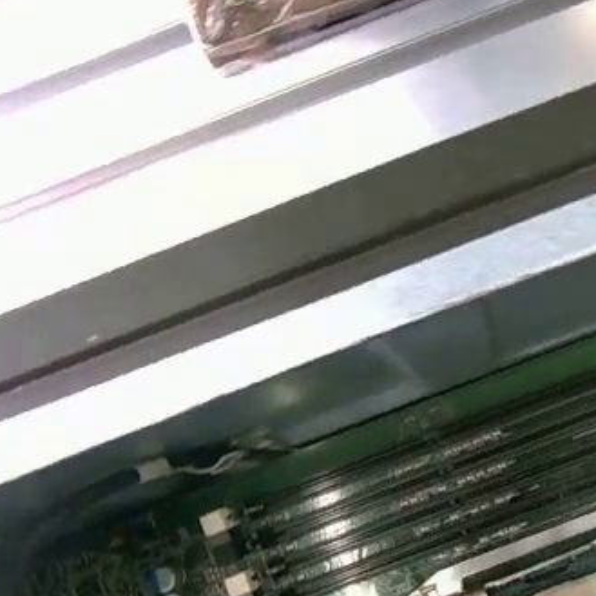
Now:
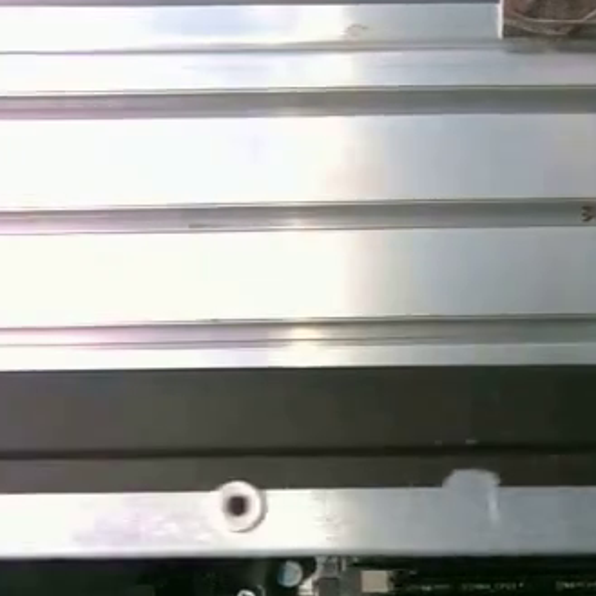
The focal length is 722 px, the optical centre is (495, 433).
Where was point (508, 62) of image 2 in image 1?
[224, 90]
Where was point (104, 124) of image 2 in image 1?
out of view
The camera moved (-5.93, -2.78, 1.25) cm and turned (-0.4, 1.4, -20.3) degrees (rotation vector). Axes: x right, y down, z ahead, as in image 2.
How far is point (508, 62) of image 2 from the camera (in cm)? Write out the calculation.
In image 1: (224, 90)
Lens distortion: small
Without the rotation = (224, 90) rotated by (0.4, -1.4, 20.3) degrees = (342, 5)
Disparity in x = 342 - 508 = -166 px
Pixels from centre = 342 - 495 = -153 px
Depth = (focal length * move right - pixels from centre * move ahead) / disparity = (722 * (-5.93) - (-153) * 1.25) / (-166) = (-4281.46 - (-191.25)) / (-166) = -4090.21 / (-166) = 24.6 cm
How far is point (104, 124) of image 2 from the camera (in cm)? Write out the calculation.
In image 1: out of view, so can't triangulate
Depth: about 24.0 cm
